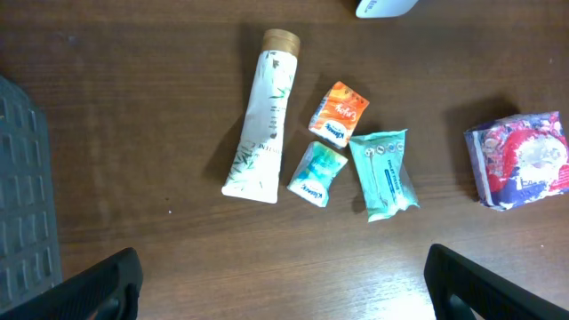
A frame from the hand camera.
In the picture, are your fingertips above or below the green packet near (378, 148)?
below
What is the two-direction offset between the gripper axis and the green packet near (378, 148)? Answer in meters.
right: 0.124 meters / down: 0.082 meters
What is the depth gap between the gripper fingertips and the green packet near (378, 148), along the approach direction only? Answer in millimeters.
roughly 283 millimeters
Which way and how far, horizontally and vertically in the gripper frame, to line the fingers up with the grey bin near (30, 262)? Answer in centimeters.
left: 23.4 centimeters / down: 12.8 centimeters
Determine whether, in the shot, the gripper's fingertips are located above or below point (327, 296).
above
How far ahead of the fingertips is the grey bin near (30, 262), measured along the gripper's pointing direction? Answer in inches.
roughly 4.9 inches
